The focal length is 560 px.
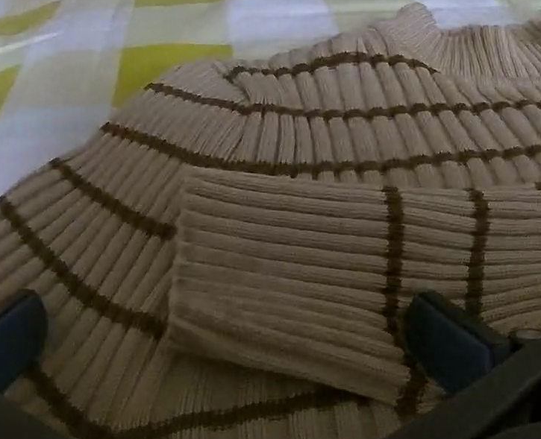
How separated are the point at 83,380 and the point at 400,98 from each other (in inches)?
6.16

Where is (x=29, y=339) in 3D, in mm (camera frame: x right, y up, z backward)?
(-57, -30, -124)

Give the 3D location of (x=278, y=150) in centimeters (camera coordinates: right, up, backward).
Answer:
(0.3, 2.3, -19.0)

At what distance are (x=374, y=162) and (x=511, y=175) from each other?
0.051 m

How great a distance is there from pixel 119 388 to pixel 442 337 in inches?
3.06

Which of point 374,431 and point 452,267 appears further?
point 452,267

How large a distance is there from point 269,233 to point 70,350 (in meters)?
0.063

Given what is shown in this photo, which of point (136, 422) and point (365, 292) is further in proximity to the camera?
point (365, 292)

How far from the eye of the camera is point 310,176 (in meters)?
0.183

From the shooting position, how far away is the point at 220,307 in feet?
0.459

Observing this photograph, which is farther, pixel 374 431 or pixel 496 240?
pixel 496 240

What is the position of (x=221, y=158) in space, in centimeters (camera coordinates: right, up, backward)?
(-1.6, 2.0, -18.6)

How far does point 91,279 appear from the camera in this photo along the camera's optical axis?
154 millimetres

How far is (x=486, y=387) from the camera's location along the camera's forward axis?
0.080 metres

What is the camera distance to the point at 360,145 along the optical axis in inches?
7.66

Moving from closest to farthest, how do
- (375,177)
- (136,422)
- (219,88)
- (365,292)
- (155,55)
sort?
(136,422) → (365,292) → (375,177) → (219,88) → (155,55)

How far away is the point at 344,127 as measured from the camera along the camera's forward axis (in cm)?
20.1

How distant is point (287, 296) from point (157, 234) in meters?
0.046

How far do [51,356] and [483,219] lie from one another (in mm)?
131

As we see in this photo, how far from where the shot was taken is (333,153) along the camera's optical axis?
19.2cm

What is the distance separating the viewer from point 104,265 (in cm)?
15.7

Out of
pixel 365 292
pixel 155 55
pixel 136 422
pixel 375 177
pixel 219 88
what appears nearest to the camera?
pixel 136 422

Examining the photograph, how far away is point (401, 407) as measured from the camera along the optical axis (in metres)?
0.129
